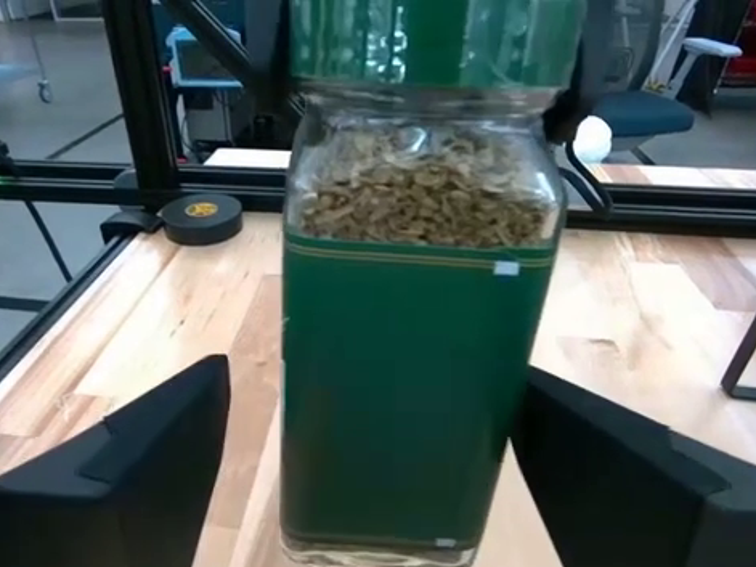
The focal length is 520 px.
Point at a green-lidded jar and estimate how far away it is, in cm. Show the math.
Pixel: (426, 206)
Edge pixels: (285, 277), (547, 287)
Span in pixels = sqrt((547 - 285)^2 + (287 - 277)^2) = 262 px
Physical span: about 4.1 cm
Depth = focal length * physical span / span in pixels = 520 * 4.1 / 262 = 8.1 cm
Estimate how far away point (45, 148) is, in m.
3.103
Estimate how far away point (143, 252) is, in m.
0.479
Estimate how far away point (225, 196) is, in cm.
53.3
